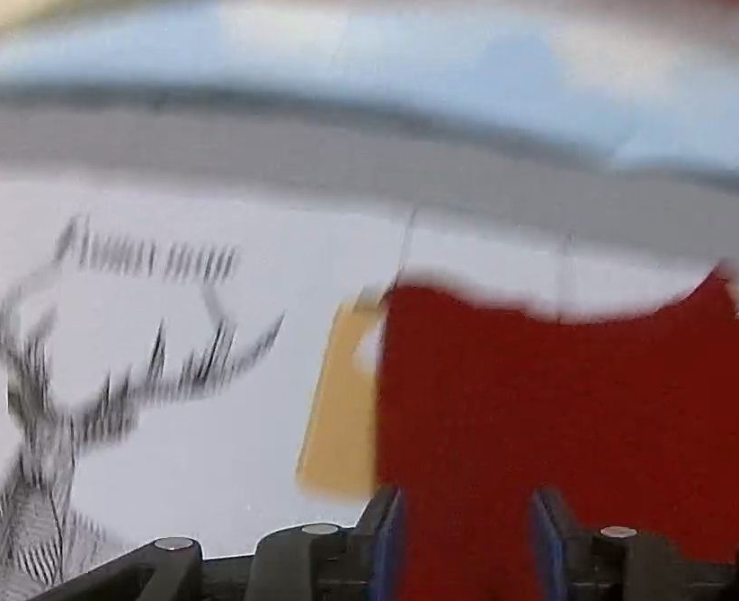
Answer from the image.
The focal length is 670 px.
Between the spot at pixel (507, 482) and the spot at pixel (13, 170), the one more in the foreground is the spot at pixel (507, 482).
Of the spot at pixel (588, 370) and the spot at pixel (486, 208), the one in front from the camera's view is the spot at pixel (588, 370).
Comparing how far the spot at pixel (211, 411) and the spot at pixel (681, 9) are from the camera, the nearer is the spot at pixel (211, 411).
From the viewpoint of this photo, the spot at pixel (91, 473) is 29.1 centimeters away.
